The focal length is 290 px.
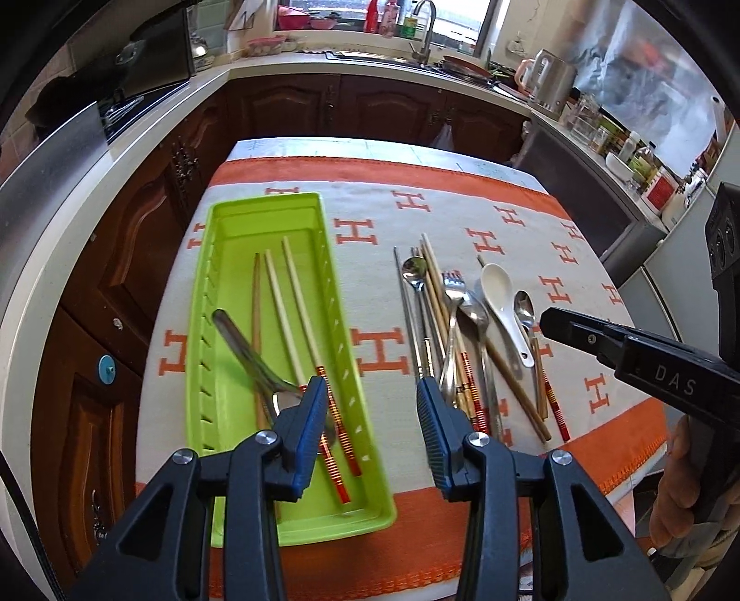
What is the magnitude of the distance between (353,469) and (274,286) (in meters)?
0.172

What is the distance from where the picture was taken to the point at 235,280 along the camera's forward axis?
25.5 centimetres

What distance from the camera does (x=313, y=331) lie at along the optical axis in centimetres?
23.9

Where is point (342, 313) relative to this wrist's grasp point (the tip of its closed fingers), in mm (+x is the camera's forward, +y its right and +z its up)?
(72, -18, 35)

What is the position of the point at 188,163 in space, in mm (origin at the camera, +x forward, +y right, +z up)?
(465, -393, 328)

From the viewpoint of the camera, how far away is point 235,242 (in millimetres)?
281

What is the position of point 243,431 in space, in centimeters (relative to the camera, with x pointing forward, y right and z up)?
(18.5, -9.4, -8.8)

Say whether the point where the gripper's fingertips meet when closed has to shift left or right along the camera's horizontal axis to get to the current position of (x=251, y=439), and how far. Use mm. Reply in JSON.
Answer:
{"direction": "left", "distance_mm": 36}

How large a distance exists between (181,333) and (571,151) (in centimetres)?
109.8

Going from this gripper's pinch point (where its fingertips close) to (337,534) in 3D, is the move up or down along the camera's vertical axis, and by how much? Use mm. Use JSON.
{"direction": "down", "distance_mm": 88}

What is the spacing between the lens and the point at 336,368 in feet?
0.731

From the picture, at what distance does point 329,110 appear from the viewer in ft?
2.433

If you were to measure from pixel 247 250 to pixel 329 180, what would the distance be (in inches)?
6.75

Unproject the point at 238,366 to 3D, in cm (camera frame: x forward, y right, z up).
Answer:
(21.2, -10.6, -4.3)

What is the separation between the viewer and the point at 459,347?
25.1 centimetres

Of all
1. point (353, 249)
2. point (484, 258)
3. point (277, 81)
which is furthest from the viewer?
point (277, 81)

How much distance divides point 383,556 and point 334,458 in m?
0.088

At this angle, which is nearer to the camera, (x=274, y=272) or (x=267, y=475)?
(x=267, y=475)

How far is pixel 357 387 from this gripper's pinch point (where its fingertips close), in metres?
0.047

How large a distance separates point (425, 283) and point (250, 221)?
7.81 inches

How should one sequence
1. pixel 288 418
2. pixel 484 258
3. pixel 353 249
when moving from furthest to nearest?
1. pixel 484 258
2. pixel 353 249
3. pixel 288 418

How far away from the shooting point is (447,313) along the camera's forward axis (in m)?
0.268

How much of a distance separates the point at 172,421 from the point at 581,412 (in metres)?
0.397

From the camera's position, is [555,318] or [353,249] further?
[353,249]

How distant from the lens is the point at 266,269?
268 mm

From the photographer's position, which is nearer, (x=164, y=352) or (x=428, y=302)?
(x=164, y=352)

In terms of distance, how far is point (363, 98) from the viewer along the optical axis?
2.380 ft
